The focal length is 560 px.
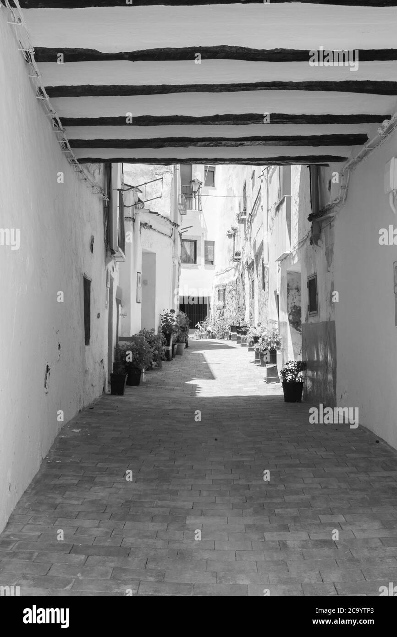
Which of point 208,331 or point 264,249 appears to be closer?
point 264,249

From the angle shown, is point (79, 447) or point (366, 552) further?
point (79, 447)

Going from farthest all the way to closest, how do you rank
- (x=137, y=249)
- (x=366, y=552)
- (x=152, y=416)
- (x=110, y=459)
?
1. (x=137, y=249)
2. (x=152, y=416)
3. (x=110, y=459)
4. (x=366, y=552)

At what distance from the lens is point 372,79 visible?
16.4 ft

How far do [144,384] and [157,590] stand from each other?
8.86m

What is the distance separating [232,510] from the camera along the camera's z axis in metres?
4.39

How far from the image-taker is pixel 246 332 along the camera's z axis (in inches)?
884

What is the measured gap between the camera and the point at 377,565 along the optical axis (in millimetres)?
3443

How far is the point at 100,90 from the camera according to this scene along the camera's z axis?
5074 mm

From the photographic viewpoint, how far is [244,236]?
81.0 ft

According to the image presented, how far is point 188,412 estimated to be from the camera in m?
8.58

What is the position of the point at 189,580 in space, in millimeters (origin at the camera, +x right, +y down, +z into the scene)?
(-55, 1539, 3287)

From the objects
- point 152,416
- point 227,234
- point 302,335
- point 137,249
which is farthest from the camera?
point 227,234

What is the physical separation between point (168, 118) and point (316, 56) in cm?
177

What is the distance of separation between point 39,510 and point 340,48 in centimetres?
429

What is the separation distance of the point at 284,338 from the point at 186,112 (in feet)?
27.4

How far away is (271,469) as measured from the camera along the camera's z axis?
17.9ft

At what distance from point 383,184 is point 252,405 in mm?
4586

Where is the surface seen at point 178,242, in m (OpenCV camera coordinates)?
(-0.79, -3.01, 22.08)

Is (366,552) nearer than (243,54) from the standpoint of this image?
Yes

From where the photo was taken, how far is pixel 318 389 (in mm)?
9125

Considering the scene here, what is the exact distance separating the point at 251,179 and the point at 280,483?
17390 mm

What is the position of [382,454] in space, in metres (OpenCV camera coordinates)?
(1.88, 1.39, 5.73)
